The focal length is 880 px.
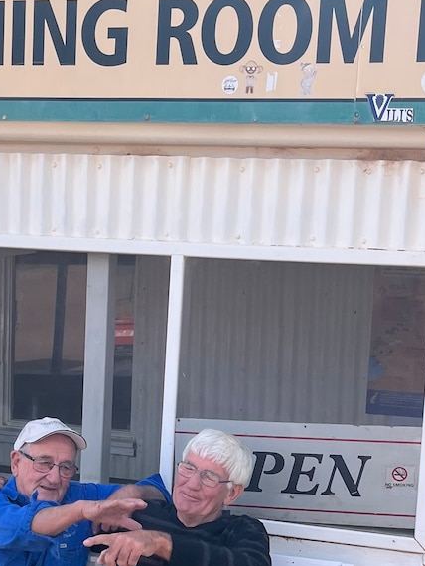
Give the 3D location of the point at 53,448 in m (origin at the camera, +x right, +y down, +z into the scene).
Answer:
(-0.54, 0.56, 3.00)

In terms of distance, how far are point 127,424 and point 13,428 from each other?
905mm

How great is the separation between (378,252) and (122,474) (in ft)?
10.2

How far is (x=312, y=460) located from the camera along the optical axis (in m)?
3.50

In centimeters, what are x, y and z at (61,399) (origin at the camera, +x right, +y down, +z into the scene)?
(-105, 80, 607)

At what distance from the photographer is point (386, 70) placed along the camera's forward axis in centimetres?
294

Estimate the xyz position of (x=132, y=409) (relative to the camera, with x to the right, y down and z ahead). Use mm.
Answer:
(-513, 810, 5647)

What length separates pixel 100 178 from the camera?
3.34 meters

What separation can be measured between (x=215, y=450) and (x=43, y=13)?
1.70m

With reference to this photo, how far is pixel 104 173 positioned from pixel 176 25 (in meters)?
0.61

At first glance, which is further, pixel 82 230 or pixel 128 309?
pixel 128 309

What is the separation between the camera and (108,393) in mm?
3496

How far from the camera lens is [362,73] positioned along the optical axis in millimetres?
2959

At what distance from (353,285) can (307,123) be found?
7.66 ft

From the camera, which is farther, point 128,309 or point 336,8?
point 128,309

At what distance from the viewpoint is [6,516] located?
289cm

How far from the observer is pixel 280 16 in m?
3.02

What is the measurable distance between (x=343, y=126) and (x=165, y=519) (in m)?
1.47

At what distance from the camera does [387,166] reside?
3078 millimetres

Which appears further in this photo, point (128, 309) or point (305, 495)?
point (128, 309)

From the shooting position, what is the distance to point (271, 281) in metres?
5.46
